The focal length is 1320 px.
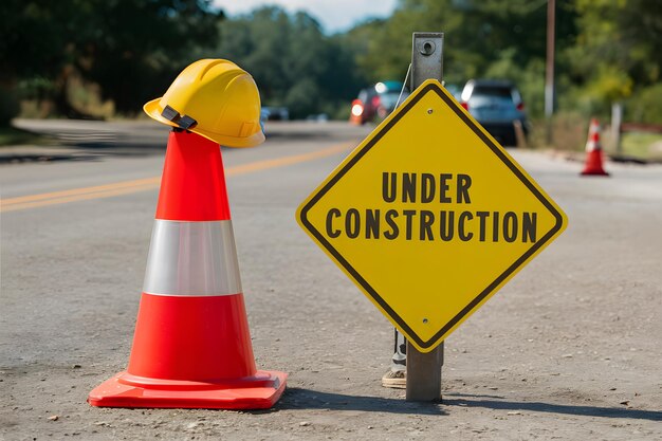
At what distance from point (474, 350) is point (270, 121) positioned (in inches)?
2743

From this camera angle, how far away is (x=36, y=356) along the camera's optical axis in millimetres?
6082

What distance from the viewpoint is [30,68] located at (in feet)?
106

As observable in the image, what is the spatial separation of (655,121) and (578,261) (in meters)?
40.3

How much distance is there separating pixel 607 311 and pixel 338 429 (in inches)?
130

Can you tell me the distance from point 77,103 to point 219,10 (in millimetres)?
7490

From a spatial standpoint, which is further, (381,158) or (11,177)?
(11,177)

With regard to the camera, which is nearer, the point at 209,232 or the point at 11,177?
the point at 209,232

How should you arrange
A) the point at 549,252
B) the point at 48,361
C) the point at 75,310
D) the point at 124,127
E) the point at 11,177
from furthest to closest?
1. the point at 124,127
2. the point at 11,177
3. the point at 549,252
4. the point at 75,310
5. the point at 48,361

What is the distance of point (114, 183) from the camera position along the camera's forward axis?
17938 millimetres

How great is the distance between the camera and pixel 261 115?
5.70 metres

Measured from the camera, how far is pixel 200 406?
5035 mm

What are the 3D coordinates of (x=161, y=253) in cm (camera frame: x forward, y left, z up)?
(525, 67, -13)

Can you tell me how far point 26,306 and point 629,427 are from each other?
3920 mm

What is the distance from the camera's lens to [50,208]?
13727 mm

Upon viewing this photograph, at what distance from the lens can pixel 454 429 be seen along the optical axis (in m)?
4.79

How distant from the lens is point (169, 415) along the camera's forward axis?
4941 millimetres

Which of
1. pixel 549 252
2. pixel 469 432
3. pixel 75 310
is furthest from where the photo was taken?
pixel 549 252

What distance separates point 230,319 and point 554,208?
4.40 feet

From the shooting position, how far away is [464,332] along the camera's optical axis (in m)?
7.04

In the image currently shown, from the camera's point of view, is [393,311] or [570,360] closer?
[393,311]

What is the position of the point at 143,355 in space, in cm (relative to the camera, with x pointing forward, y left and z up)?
(521, 74, -53)

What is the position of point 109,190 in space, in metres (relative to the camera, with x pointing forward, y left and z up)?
(16.48, 2.76, 0.37)
